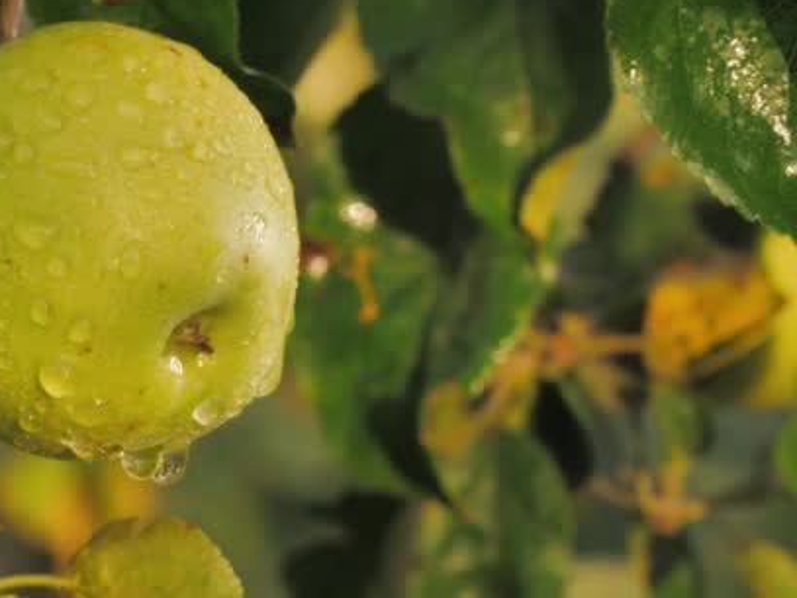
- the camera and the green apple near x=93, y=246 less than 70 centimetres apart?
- yes
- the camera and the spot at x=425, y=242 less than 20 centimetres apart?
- no
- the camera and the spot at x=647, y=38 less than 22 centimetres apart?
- no
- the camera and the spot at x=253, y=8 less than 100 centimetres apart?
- yes
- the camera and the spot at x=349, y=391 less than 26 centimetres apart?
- no
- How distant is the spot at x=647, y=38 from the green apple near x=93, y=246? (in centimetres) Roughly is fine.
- 11 centimetres
